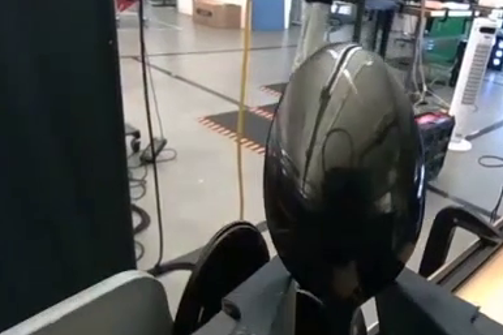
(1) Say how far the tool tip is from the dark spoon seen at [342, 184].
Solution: 3.9 centimetres.
